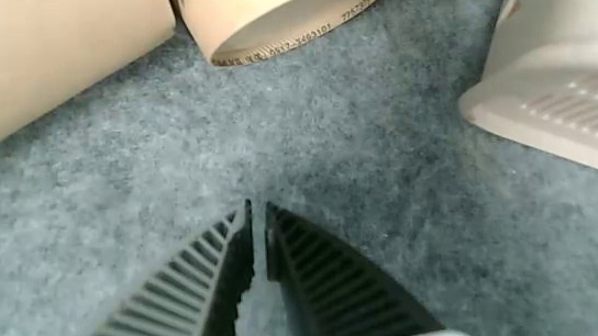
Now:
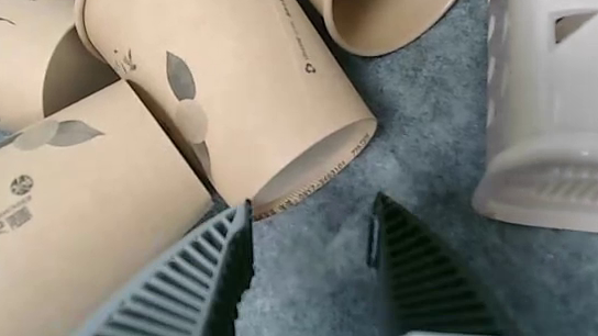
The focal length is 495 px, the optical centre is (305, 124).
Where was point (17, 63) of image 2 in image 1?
out of view
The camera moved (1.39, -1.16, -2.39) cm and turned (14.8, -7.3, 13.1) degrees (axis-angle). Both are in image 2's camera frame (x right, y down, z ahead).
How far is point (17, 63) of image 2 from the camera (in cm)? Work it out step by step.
Match in image 1: out of view, so can't triangulate
Depth by eye ≈ 15.6 cm
